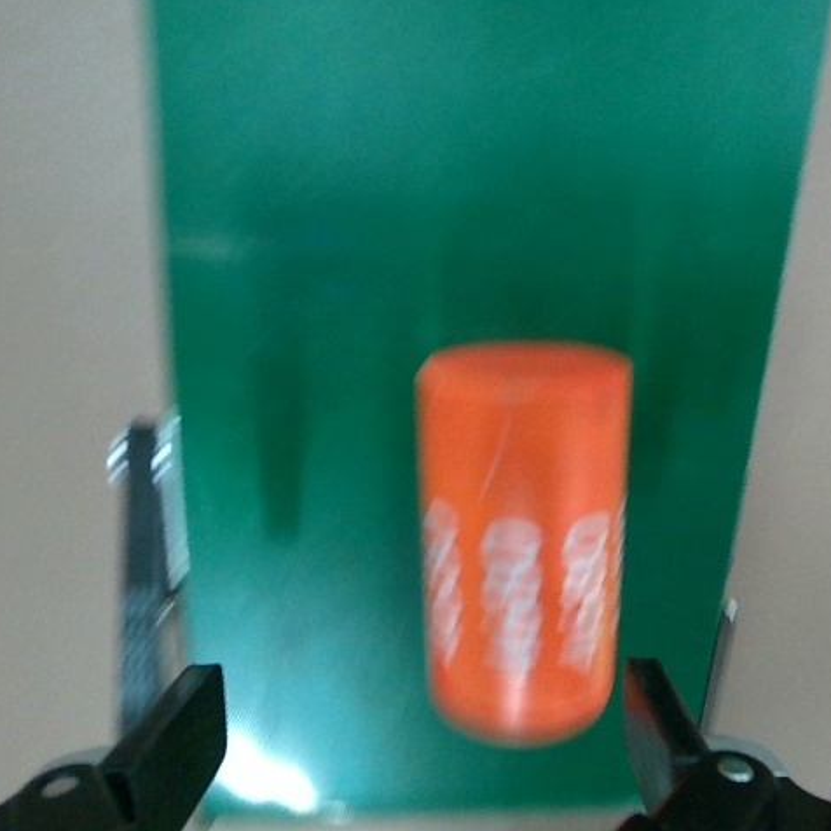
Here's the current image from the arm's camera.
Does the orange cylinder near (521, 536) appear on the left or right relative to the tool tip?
Confirmed: right.
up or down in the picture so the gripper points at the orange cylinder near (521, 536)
In the picture, up.
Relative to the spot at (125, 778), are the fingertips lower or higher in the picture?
The fingertips are higher in the picture.
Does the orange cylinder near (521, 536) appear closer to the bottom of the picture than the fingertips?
No.
